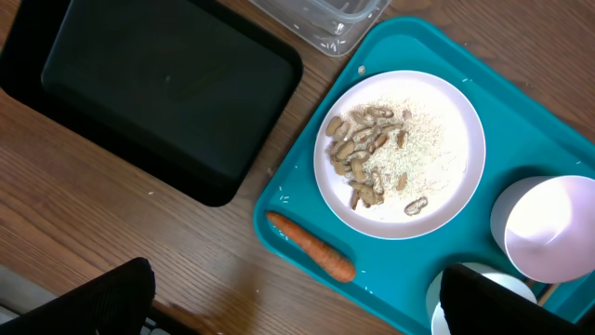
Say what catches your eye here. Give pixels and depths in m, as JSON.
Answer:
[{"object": "carrot", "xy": [311, 246], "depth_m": 0.349}, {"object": "plate", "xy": [400, 154], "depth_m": 0.332}]

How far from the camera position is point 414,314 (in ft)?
1.275

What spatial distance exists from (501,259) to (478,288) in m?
0.367

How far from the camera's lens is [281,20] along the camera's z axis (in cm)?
32.1

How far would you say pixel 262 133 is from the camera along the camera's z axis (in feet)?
1.129

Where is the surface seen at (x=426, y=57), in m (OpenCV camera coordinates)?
(0.139, -0.121, 0.327)

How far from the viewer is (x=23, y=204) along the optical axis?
36.7cm

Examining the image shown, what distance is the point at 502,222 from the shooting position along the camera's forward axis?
12.65 inches

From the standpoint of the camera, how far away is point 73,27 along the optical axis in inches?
12.89

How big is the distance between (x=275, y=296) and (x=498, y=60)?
1.254 feet

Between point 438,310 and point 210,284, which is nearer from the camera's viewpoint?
point 438,310

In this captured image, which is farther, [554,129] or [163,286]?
[163,286]

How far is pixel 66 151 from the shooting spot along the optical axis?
13.90 inches

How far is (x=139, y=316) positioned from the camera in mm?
88

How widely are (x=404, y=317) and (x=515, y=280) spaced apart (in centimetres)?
13.6

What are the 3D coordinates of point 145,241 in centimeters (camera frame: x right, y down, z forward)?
(-19.2, 9.1, 37.5)

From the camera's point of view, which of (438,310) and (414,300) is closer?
(438,310)

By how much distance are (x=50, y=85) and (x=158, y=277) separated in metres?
0.260
